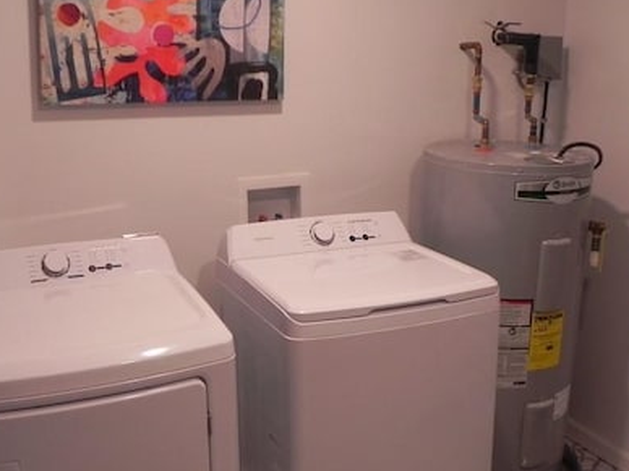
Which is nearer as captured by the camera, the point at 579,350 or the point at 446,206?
the point at 446,206

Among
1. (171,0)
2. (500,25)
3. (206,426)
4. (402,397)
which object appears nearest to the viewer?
(206,426)

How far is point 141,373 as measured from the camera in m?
1.35

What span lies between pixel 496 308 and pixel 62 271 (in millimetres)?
1011

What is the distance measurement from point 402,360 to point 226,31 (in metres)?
1.01

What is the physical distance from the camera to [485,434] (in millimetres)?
1847

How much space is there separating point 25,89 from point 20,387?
0.93 m

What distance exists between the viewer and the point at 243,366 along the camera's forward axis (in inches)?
74.3

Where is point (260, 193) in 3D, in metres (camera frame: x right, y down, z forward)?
(-0.16, -0.12, 2.26)

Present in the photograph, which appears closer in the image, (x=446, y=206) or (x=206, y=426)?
(x=206, y=426)

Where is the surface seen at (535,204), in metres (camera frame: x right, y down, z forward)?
(0.59, -0.08, 2.03)

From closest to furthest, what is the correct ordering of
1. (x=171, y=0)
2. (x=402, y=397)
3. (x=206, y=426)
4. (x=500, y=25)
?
(x=206, y=426), (x=402, y=397), (x=171, y=0), (x=500, y=25)

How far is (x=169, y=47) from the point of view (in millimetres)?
2031

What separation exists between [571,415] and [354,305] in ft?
4.87

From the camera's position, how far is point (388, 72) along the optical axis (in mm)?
2355

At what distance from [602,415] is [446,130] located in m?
1.11

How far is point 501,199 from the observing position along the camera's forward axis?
2039 mm

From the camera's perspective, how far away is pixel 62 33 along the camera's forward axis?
1.92 m

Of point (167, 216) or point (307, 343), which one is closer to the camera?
point (307, 343)

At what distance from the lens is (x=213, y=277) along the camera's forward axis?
7.31 feet

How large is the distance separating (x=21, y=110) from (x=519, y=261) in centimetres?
135

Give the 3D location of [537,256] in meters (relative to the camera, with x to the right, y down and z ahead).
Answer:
(0.61, 0.06, 2.06)

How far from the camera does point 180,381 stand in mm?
1383
